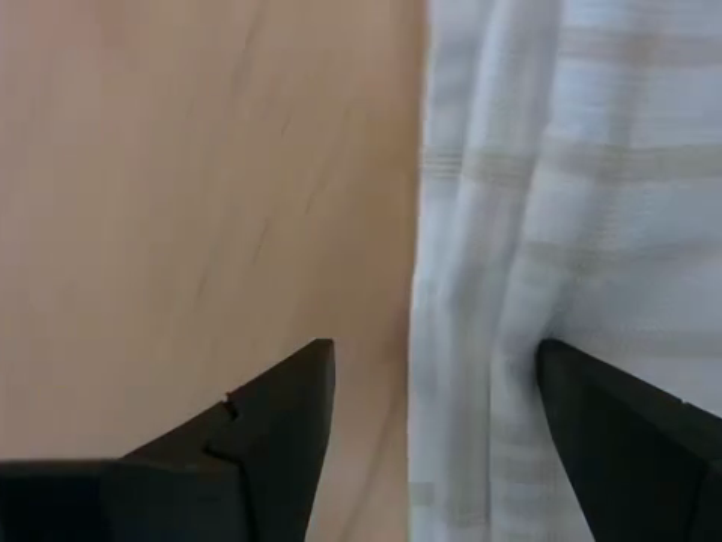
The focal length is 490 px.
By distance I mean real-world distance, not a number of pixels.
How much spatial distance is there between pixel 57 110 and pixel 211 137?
0.109 feet

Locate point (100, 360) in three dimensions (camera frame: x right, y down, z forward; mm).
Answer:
(-63, 22, 122)

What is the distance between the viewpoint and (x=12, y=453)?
0.128 metres

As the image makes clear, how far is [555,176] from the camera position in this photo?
103mm

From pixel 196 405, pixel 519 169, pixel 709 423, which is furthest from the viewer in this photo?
pixel 196 405

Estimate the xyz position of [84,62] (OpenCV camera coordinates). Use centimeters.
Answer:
(-5.9, -4.5, 10.9)

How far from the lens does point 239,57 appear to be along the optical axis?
0.355 ft

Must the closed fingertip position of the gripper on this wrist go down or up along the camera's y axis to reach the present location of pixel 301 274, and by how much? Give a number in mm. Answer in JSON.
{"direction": "up", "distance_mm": 19}

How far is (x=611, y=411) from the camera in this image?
7.4 centimetres

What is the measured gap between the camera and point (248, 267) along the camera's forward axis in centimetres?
11.8

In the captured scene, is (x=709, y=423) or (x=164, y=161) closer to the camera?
(x=709, y=423)

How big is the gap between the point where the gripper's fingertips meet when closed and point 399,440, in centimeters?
3.1

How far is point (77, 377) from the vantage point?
0.405 feet

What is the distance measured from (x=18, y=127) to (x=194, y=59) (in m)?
0.042

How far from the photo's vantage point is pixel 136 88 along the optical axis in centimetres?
11.0

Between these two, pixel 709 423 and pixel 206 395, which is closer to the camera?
pixel 709 423

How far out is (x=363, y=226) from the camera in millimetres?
115

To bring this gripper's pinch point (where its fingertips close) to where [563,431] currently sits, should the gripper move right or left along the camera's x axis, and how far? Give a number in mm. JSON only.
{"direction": "right", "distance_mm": 21}

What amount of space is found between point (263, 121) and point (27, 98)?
0.166ft

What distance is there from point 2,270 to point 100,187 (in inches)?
1.22

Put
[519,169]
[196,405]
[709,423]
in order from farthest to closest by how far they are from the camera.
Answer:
[196,405] > [519,169] > [709,423]

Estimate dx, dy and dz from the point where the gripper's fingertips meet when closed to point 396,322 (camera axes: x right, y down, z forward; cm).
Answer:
(-0.9, -0.7, 1.2)

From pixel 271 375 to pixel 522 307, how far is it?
2.25 inches

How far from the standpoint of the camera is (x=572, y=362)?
0.295 ft

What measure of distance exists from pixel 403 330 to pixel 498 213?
3.7 centimetres

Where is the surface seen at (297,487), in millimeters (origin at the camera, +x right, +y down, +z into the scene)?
(-10, 35, 79)
